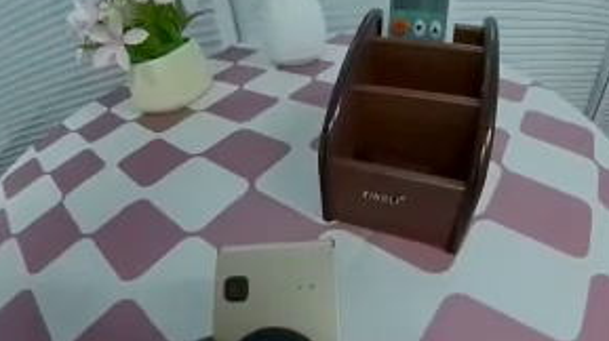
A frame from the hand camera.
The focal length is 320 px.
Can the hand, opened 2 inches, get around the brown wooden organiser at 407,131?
No
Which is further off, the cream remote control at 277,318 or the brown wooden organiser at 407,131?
I'd go with the brown wooden organiser.
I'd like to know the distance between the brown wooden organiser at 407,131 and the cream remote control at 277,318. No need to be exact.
I'd say 17 centimeters.
